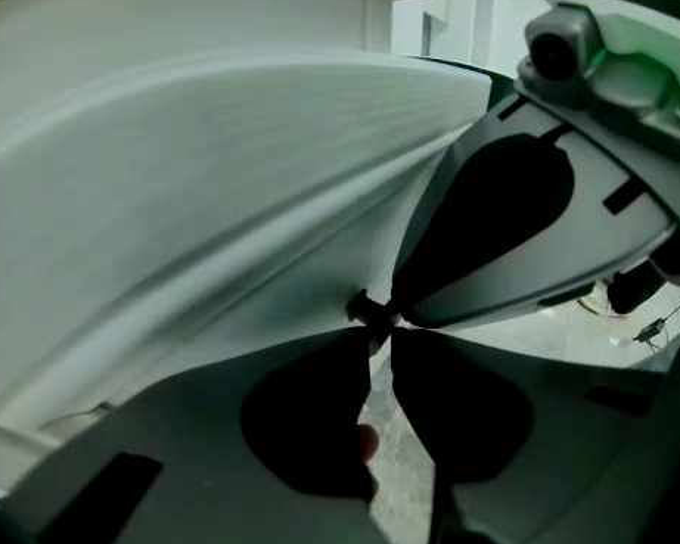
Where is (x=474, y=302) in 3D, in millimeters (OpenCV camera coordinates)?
(44, 12, 67)

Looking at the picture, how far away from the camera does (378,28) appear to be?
133mm

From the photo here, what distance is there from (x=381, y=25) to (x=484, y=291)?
0.255 metres

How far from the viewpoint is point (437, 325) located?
0.259ft

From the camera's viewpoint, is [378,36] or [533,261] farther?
[378,36]

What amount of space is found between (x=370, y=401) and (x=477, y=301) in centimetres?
58.2

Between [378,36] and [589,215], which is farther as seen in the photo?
[378,36]

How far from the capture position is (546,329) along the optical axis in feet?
1.865

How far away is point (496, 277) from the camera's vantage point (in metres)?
0.061

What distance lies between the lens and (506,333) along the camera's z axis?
1.958 feet

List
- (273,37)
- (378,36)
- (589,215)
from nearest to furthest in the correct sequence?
(589,215), (273,37), (378,36)

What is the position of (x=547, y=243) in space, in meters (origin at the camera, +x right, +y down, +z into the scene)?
(0.062, -0.006, 0.049)

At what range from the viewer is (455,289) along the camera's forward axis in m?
0.073

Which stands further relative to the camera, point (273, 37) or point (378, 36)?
point (378, 36)

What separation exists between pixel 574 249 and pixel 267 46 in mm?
195

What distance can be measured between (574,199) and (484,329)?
28.66 inches

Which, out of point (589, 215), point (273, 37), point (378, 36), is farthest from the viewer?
point (378, 36)

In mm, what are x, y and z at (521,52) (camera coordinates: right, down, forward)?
(1728, -2122, 1044)

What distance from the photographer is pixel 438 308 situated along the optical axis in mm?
78

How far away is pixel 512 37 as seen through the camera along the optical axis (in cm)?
100.9

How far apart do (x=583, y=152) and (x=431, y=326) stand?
8.5 centimetres

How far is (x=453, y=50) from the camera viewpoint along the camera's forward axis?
1.065 meters

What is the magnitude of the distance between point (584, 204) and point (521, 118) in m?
0.052
